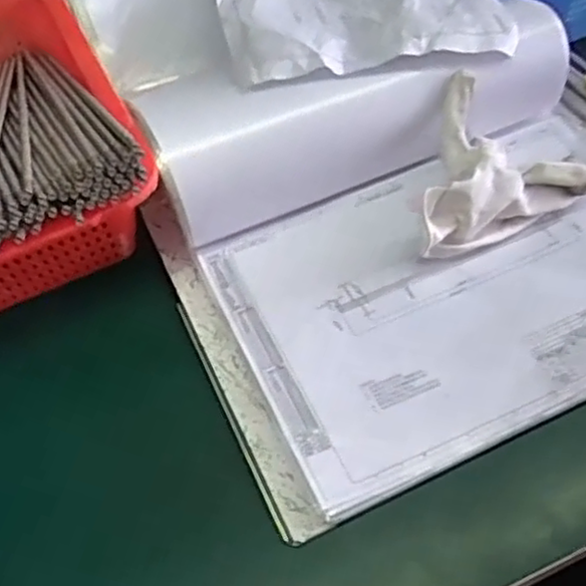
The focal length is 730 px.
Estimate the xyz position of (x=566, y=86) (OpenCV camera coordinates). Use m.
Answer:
(0.207, -0.156, 0.555)

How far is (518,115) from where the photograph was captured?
54.5 cm

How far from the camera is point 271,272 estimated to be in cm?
49.0

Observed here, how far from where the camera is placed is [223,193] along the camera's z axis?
1.621 ft

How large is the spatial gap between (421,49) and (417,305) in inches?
6.66

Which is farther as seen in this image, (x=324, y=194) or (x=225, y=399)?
(x=324, y=194)

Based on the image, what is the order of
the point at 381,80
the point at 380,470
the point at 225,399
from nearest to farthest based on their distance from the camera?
the point at 380,470, the point at 225,399, the point at 381,80

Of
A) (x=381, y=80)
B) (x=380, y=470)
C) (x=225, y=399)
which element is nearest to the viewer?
(x=380, y=470)

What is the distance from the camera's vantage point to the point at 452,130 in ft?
1.629

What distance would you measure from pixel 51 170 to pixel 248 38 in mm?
174

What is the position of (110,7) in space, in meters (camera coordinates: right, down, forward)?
(-0.144, -0.226, 0.592)

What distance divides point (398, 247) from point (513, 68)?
14.9 centimetres

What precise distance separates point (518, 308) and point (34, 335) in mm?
329

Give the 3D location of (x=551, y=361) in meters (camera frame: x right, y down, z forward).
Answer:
(0.153, 0.041, 0.429)

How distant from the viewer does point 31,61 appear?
1.929 ft

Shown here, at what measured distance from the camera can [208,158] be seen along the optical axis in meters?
0.480

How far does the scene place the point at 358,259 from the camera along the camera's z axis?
493 mm

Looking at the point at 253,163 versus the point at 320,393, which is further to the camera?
the point at 253,163

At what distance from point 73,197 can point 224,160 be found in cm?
11.0

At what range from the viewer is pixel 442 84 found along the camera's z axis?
0.500m

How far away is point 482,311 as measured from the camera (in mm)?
458

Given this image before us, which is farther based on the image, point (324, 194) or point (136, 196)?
point (324, 194)

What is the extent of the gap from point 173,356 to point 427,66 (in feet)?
0.880
